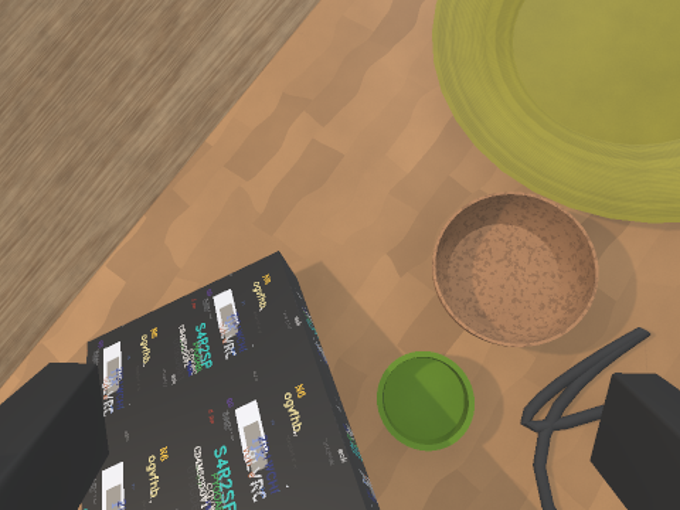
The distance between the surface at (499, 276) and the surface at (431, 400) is 80 mm.
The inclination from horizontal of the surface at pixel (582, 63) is 0°.
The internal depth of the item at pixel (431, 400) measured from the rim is 16 mm.
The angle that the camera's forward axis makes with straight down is 14°.
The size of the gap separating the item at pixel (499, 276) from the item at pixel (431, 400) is 17 mm.
